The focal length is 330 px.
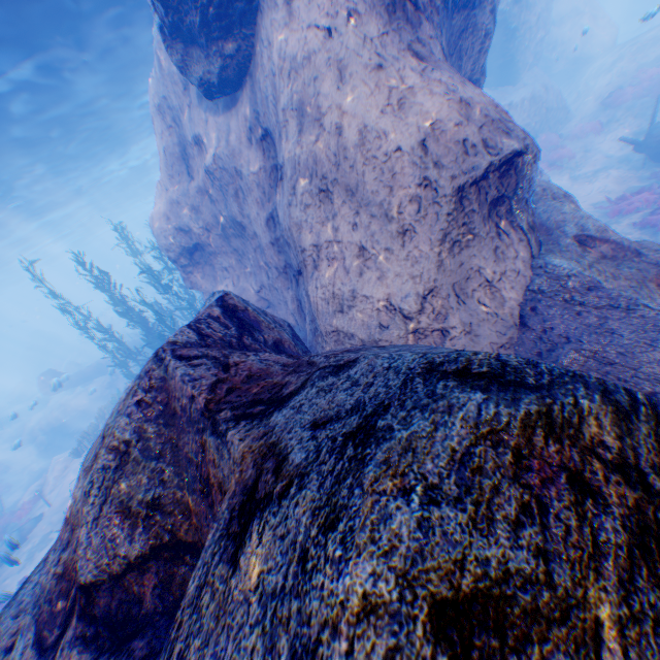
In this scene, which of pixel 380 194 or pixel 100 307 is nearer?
pixel 380 194

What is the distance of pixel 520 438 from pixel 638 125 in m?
22.9

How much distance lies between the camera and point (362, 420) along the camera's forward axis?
1.63 metres

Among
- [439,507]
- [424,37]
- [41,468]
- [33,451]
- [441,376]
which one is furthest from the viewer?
[33,451]

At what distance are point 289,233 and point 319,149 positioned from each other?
1447 millimetres

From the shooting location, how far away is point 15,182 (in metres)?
17.7

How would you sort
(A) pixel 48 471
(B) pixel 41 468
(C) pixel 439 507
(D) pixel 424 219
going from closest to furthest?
(C) pixel 439 507
(D) pixel 424 219
(A) pixel 48 471
(B) pixel 41 468

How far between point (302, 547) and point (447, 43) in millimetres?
8985

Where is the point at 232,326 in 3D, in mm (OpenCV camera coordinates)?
(-1155, -43, 3910)

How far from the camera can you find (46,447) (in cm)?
2455

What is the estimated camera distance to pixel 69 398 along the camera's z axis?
85.3 ft

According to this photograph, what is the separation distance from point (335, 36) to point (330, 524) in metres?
6.17

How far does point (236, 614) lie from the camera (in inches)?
47.8

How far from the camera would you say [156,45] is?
330 inches

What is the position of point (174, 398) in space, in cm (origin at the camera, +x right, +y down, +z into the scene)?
(-129, 57, 274)

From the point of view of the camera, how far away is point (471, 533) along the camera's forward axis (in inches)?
39.7

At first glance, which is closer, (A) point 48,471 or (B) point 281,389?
(B) point 281,389

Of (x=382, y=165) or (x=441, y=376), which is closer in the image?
(x=441, y=376)

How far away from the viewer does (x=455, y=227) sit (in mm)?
4742

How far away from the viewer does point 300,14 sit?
16.7 ft

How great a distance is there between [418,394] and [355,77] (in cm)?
499

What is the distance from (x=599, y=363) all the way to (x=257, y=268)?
754 cm

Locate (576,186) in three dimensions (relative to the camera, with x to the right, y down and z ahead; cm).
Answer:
(1111, -647, 1484)
